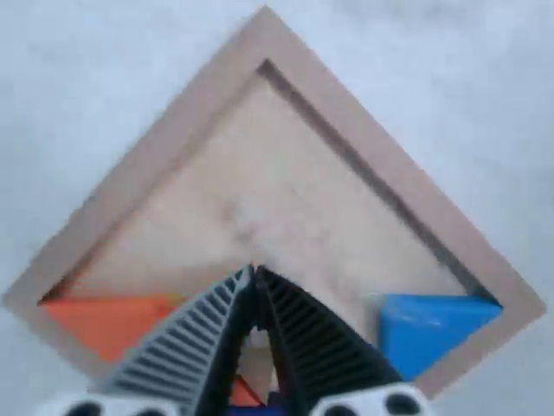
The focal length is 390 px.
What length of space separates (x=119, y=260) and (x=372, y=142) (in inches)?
3.54

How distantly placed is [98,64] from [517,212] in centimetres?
13.6

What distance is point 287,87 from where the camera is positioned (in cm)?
11.6

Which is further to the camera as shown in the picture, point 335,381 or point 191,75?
point 191,75

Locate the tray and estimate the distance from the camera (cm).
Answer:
[131,178], 12.3 cm

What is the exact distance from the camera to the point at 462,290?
12.7cm

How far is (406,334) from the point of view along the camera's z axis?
0.411 feet

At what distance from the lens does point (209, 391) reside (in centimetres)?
8.1

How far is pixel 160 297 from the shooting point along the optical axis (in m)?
0.13

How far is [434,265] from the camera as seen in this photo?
12.6 centimetres

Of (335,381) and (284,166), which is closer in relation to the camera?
(335,381)

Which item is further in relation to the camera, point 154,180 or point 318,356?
point 154,180

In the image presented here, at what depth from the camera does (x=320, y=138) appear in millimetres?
119

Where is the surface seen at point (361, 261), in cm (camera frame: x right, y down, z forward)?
(2.8, 1.7, 12.7)

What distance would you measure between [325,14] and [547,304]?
115 millimetres

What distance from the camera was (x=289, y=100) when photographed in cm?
11.7

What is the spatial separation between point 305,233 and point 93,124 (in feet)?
0.24

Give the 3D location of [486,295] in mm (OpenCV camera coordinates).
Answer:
(67, 27, 125)
